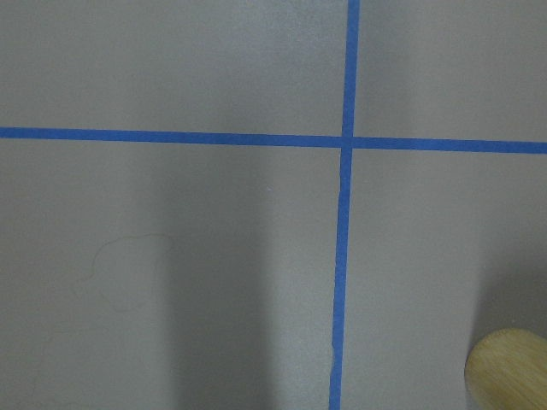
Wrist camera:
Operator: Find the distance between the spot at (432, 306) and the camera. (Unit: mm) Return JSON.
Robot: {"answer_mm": 342}
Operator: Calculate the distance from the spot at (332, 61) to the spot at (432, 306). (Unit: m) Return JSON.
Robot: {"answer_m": 0.230}
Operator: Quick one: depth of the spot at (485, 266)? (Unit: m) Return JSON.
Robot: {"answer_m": 0.337}
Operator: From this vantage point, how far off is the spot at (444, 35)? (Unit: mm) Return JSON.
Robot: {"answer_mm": 334}
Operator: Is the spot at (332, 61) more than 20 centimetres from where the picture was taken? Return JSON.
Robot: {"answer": true}
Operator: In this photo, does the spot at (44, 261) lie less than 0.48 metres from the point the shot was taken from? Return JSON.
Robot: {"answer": true}
